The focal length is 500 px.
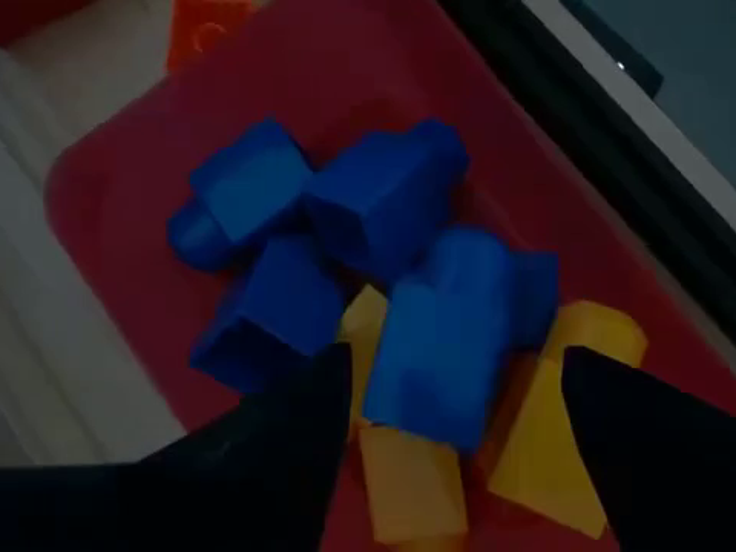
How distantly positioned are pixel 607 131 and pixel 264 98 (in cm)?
12.2

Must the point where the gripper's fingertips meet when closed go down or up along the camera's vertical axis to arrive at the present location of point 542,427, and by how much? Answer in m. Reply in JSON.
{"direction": "down", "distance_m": 0.019}

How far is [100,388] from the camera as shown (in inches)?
8.48

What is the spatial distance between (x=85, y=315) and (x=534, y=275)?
0.183 meters

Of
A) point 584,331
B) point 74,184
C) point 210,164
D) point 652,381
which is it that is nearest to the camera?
point 652,381

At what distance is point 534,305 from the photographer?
150 millimetres

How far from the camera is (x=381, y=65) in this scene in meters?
0.178

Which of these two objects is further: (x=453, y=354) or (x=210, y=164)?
(x=210, y=164)

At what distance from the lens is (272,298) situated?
0.497 ft

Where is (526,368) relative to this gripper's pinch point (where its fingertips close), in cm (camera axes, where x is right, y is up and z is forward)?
(2.2, -0.6, 2.3)

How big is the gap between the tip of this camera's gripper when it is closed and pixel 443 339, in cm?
2.1

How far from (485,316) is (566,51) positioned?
0.114m

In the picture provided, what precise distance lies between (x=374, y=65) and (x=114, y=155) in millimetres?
90

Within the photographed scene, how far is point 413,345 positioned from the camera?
0.416 feet

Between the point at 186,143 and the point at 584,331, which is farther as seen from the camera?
the point at 186,143

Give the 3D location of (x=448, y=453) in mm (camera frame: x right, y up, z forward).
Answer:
(26, -57, 157)

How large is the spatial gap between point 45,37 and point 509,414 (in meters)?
0.254

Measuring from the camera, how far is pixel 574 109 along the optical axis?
0.178 m

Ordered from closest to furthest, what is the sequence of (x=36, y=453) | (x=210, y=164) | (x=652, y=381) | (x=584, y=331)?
(x=652, y=381) → (x=584, y=331) → (x=210, y=164) → (x=36, y=453)

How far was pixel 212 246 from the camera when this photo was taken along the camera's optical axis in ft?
0.583

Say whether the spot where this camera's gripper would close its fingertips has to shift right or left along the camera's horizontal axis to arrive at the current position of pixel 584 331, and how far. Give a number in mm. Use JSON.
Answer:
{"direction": "right", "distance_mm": 36}

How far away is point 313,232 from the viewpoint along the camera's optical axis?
179 mm

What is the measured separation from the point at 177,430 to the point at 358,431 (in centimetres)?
8.7

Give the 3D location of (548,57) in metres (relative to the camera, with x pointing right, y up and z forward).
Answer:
(0.068, 0.083, 0.183)

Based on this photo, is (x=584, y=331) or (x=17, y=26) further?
(x=17, y=26)

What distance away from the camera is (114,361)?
0.215 metres

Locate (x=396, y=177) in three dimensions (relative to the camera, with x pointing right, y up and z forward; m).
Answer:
(0.009, 0.031, 0.157)
